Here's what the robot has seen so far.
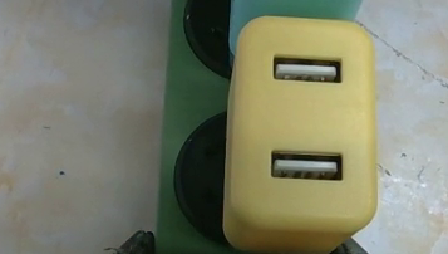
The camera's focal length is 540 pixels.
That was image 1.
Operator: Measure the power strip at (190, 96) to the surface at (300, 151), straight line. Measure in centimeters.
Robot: 6.0cm
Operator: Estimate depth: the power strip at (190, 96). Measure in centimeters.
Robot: 14.7cm
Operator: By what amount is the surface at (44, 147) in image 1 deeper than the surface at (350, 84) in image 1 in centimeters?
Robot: 8.2cm
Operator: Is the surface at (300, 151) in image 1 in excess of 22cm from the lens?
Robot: nope
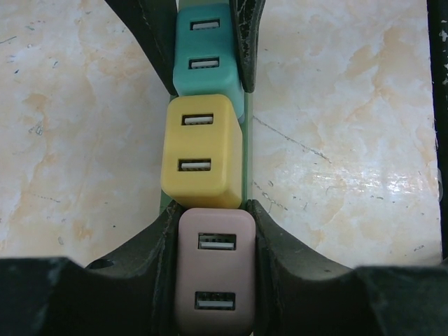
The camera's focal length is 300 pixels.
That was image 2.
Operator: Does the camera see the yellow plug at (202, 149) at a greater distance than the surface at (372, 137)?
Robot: nope
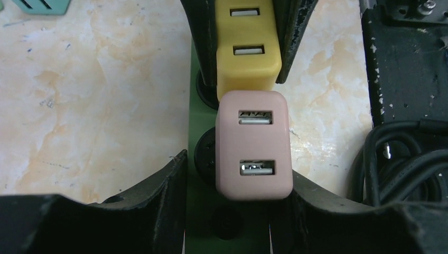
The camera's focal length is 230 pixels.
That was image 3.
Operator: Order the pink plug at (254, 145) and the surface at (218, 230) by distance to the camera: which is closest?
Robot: the pink plug at (254, 145)
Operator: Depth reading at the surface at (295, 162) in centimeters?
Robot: 17.2cm
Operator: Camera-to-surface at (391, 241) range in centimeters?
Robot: 3.6cm
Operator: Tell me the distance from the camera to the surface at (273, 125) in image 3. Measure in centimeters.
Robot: 8.2cm
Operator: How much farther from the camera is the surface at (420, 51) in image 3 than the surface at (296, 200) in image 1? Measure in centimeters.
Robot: 11.6cm
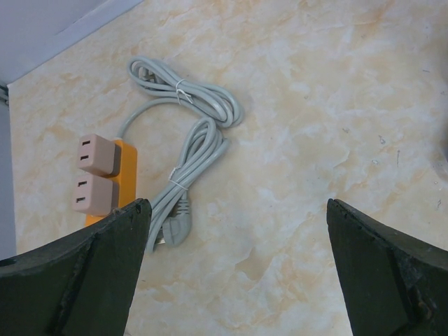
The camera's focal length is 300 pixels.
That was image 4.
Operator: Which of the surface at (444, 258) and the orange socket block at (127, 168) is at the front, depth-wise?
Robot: the surface at (444, 258)
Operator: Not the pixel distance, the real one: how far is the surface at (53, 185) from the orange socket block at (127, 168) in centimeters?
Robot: 14.8cm
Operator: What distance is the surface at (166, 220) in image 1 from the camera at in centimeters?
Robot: 13.6cm
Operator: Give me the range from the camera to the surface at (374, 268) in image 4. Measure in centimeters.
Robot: 9.5cm
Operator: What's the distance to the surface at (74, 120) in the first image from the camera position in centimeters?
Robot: 18.2cm
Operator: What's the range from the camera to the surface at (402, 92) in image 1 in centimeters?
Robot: 18.8cm
